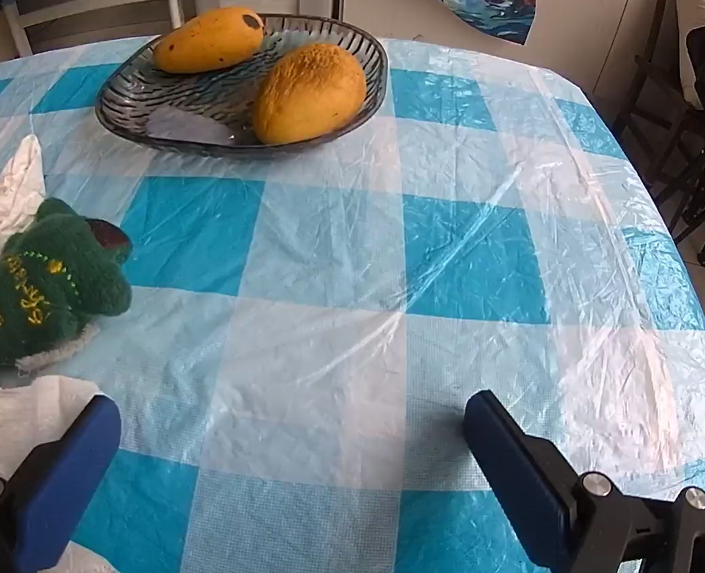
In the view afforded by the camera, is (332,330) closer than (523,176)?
Yes

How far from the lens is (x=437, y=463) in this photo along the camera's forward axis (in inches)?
4.23

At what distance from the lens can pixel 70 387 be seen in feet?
0.309

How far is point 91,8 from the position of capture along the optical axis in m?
0.821

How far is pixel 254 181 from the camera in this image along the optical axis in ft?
0.526

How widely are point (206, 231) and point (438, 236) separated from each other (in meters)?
0.086

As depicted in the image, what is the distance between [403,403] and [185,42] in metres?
0.207

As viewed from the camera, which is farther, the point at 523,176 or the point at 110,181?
the point at 523,176

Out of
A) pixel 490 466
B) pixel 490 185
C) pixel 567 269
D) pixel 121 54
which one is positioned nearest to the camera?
pixel 490 466

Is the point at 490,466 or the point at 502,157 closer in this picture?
the point at 490,466

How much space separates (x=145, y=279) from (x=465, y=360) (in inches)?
4.30

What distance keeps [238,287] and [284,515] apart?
0.240 feet

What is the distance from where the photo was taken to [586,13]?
2.692ft

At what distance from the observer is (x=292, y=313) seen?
12.9cm

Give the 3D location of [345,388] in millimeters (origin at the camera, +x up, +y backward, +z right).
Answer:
(-29, -117, -2)

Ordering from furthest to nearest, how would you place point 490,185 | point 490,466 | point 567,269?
1. point 490,185
2. point 567,269
3. point 490,466

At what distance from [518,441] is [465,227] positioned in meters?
0.092

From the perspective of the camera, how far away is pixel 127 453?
97 mm

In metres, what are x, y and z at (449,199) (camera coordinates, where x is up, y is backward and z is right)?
(0.035, -0.165, 0.040)

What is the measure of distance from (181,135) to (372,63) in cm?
10.3

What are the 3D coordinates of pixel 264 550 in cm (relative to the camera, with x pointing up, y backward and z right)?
(-6.7, -8.9, -2.0)

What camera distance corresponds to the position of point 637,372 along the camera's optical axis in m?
0.127

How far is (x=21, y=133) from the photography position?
16.9 centimetres
